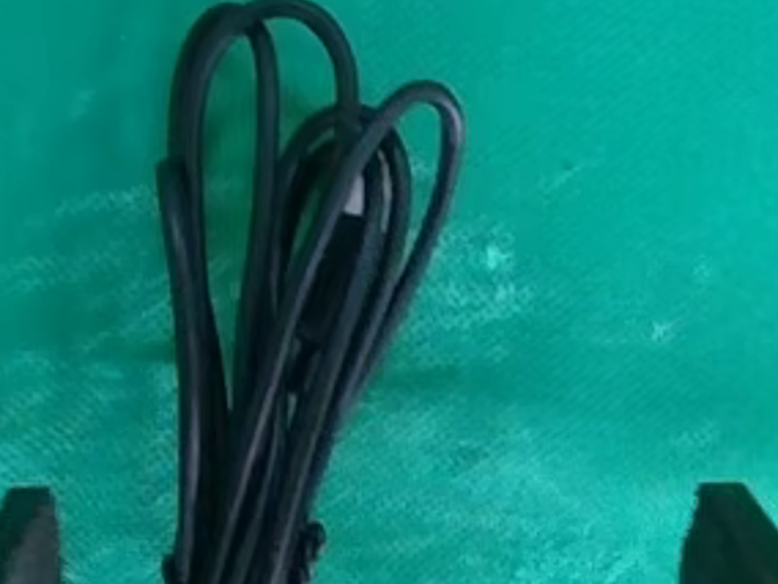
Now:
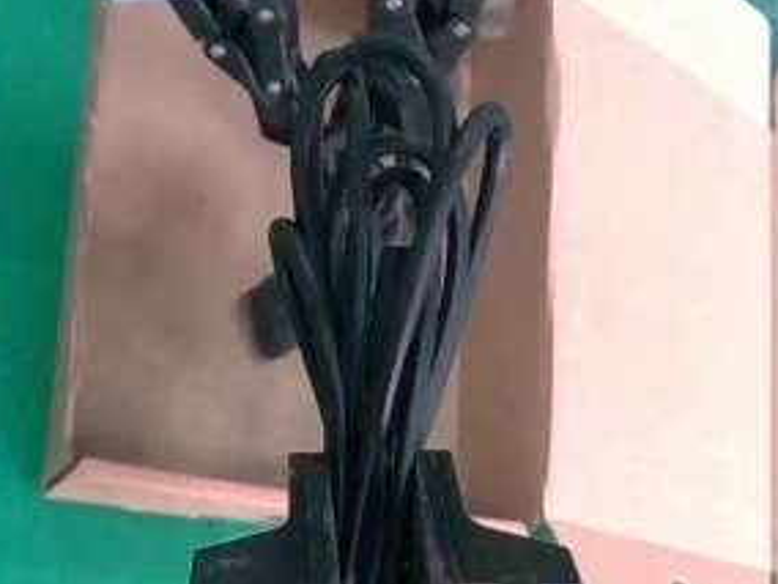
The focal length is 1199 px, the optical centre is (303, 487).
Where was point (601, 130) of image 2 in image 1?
out of view
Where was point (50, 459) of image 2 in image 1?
out of view
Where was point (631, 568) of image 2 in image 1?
out of view
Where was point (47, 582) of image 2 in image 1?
out of view
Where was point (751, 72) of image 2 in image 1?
out of view
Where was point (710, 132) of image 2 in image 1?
out of view
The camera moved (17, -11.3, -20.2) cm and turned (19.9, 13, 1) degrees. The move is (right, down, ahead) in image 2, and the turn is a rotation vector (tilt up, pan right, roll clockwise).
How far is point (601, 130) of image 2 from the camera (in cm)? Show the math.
In image 1: out of view, so can't triangulate
Estimated depth: about 54.1 cm
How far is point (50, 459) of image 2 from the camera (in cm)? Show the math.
In image 1: out of view, so can't triangulate
Estimated depth: about 43.2 cm
